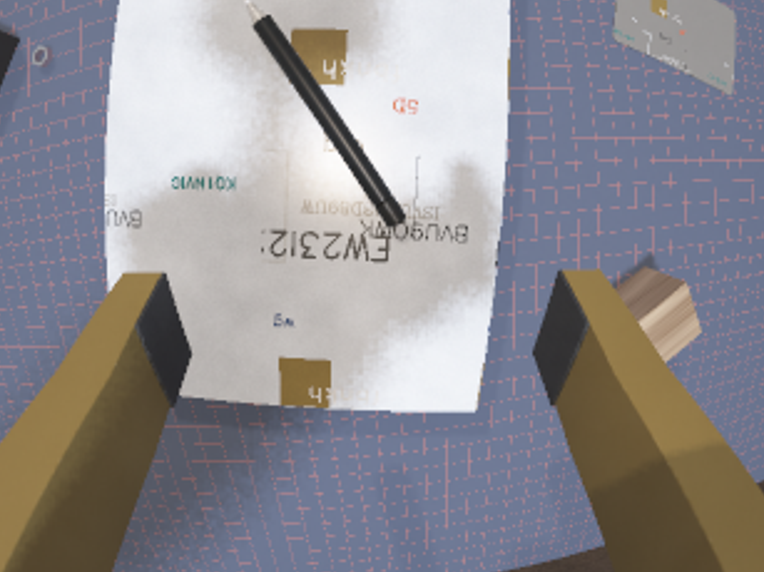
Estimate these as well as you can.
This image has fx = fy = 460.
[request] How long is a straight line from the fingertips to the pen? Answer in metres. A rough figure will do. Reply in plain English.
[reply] I estimate 0.09m.
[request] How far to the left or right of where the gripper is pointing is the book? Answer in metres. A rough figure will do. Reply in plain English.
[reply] It comes to 0.04m left.
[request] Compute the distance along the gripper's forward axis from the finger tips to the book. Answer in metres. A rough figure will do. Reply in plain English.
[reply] 0.09m more.
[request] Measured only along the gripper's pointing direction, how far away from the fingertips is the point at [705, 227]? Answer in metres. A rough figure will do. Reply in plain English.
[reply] Around 0.11m forward.
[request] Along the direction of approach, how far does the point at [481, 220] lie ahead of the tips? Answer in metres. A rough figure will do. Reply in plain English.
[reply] I'd say 0.08m.
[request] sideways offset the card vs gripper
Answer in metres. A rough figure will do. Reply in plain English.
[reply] I'd say 0.16m right.
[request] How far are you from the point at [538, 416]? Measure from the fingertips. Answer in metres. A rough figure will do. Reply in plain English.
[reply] Something like 0.17m.
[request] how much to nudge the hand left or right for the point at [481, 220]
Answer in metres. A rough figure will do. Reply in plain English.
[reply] Approximately 0.04m right.
